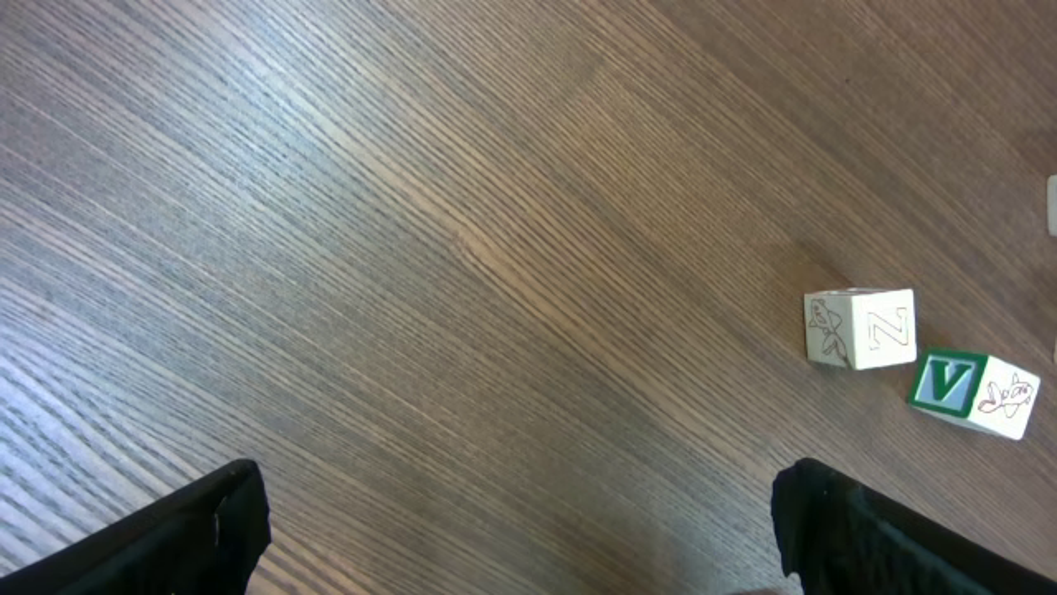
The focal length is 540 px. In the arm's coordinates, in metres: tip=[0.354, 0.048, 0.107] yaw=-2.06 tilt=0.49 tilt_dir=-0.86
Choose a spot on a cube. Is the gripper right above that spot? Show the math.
Cube: pixel (856, 319)
Where the gripper would land: (470, 382)
Error right in the picture ≈ 0.151 m
Error up in the picture ≈ 0.026 m
Picture right, in the arm's axes = (cos(yaw), sin(yaw)) = (cos(-2.06), sin(-2.06)) = (-0.470, -0.883)
Picture up, in the arm's axes = (-sin(yaw), cos(yaw)) = (0.883, -0.470)
Move = error right × picture right + error up × picture up = 0.151 × (-0.470, -0.883) + 0.026 × (0.883, -0.470) = (-0.048, -0.146) m
Target = tip + move = (0.354, 0.048) + (-0.048, -0.146) = (0.306, -0.098) m
Distance to move = √((-0.048)² + (-0.146)²) = 0.154 m
Lined up (within 0.02 m)? 0.154 ≥ 0.02, so no
